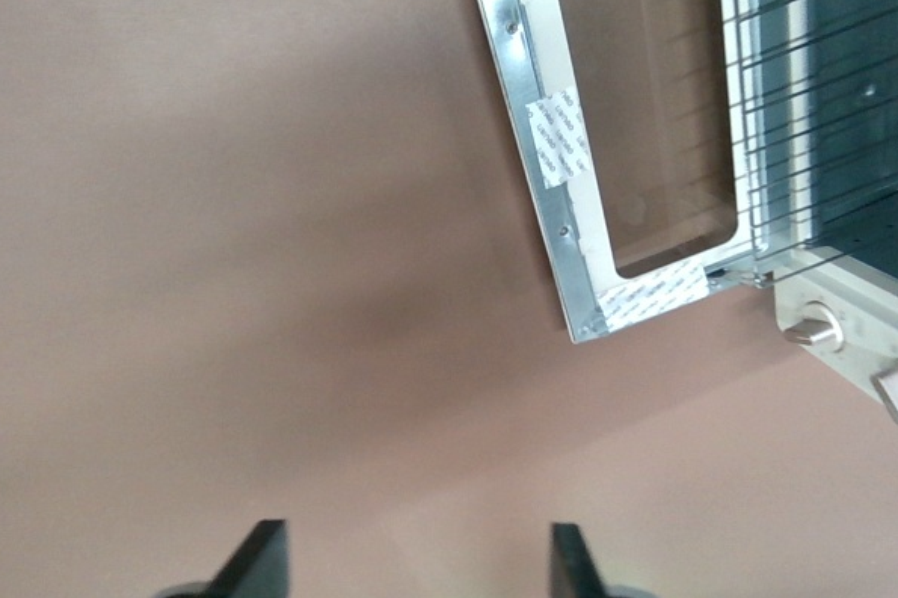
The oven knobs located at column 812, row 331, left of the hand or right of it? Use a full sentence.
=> Horizontally, the oven knobs located at column 812, row 331 is offset from the gripper to the right.
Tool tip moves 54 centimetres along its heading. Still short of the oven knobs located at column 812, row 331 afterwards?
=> No
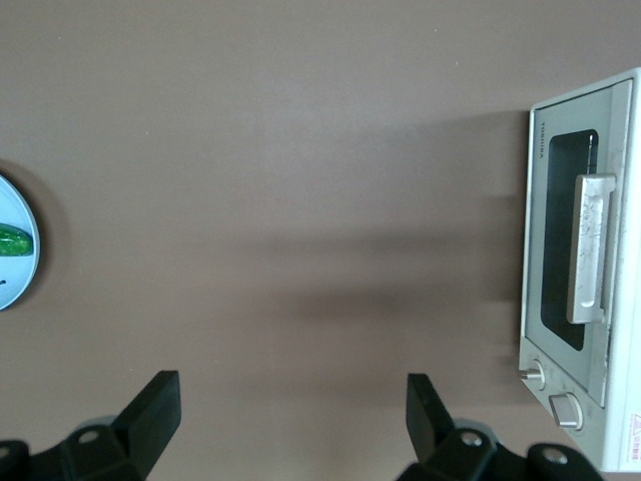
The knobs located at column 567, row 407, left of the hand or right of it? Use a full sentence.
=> Horizontally, the knobs located at column 567, row 407 is offset from the gripper to the right.
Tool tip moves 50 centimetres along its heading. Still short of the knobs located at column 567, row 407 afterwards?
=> No
